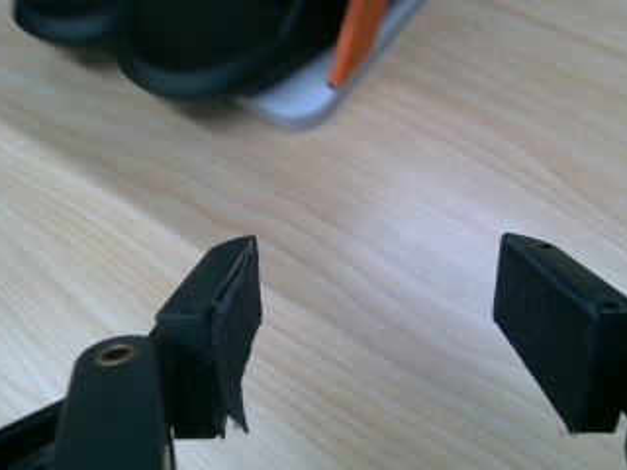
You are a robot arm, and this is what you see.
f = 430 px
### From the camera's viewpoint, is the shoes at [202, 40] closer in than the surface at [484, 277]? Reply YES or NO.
NO

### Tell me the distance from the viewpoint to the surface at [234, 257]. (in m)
0.092

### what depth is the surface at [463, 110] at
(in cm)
23.8

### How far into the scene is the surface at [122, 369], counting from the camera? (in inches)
2.6

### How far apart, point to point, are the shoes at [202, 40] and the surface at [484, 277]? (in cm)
19.0

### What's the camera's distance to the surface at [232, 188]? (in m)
0.230

